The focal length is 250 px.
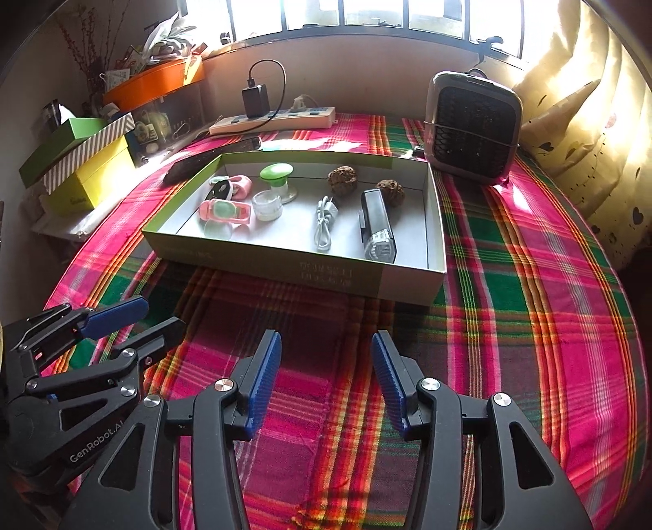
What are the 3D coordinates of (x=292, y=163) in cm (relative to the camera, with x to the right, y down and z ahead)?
(-3.5, -12.0, 25.6)

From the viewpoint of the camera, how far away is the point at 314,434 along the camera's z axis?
113 mm

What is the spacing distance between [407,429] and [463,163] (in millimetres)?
289

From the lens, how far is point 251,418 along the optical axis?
0.067 meters

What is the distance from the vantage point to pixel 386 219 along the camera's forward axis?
17.3cm

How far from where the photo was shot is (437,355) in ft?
0.446

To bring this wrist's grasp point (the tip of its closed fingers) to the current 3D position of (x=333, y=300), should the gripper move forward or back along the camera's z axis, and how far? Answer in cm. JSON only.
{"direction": "forward", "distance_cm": 3.7}

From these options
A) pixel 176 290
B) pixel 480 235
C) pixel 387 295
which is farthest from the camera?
pixel 480 235

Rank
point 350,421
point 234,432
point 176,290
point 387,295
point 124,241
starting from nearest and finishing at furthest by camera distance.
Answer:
1. point 234,432
2. point 350,421
3. point 387,295
4. point 176,290
5. point 124,241

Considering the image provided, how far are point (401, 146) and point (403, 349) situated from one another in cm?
31.0

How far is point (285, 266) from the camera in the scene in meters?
0.160

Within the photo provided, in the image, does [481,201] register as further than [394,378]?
Yes

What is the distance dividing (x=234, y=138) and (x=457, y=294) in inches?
18.01

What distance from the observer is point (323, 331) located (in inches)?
6.01

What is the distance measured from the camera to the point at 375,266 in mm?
139

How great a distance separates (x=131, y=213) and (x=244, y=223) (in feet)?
0.742

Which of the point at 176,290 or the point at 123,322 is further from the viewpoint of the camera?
the point at 176,290

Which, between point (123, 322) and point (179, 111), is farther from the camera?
point (179, 111)

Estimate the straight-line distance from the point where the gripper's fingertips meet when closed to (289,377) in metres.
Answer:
0.032

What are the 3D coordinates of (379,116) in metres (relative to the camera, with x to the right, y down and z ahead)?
(0.118, -0.334, 0.451)

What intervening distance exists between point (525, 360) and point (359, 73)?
1.934 feet

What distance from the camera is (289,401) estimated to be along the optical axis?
0.125 meters

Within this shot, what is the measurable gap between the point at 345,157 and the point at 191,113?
540mm

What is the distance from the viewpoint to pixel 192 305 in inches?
6.70

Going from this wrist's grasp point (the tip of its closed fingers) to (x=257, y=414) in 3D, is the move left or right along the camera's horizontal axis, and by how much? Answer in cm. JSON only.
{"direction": "left", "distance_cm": 2.3}

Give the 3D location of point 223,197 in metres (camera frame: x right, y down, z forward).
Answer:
(-0.096, -0.073, 0.219)

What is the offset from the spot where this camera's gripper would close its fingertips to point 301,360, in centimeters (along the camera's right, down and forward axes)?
(-1.4, 1.5, 1.2)
